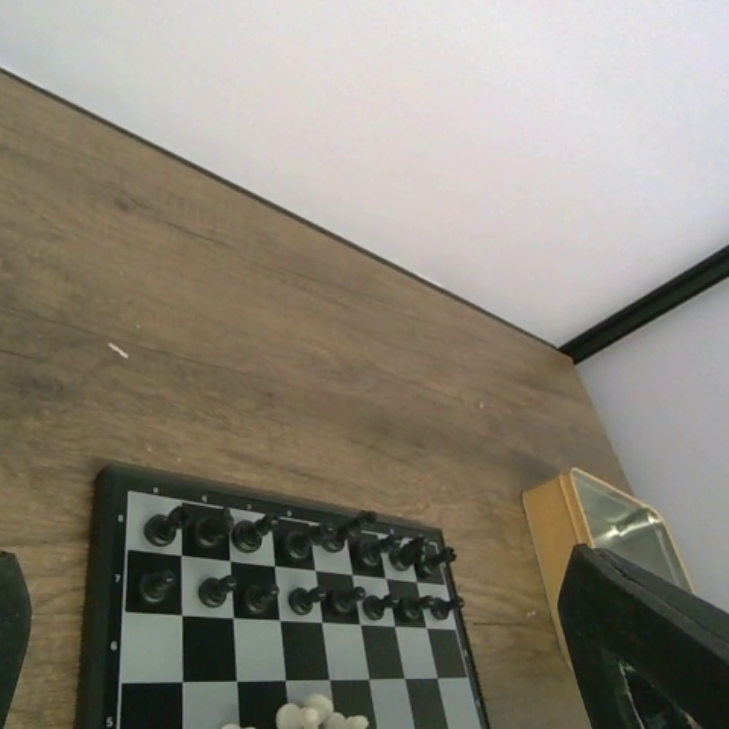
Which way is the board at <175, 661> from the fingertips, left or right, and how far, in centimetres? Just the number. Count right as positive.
-5.9
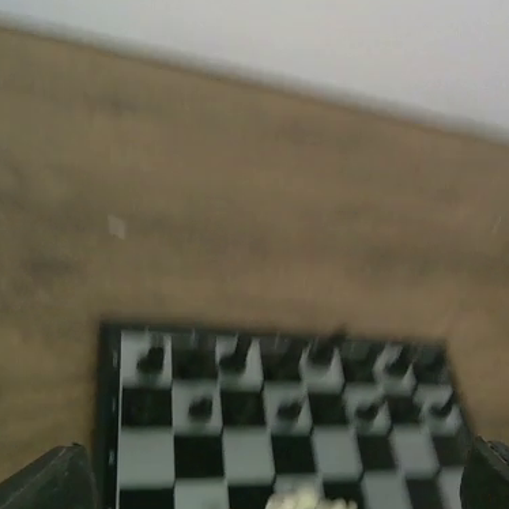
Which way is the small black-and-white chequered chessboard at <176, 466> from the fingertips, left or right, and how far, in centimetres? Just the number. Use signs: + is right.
-6.1
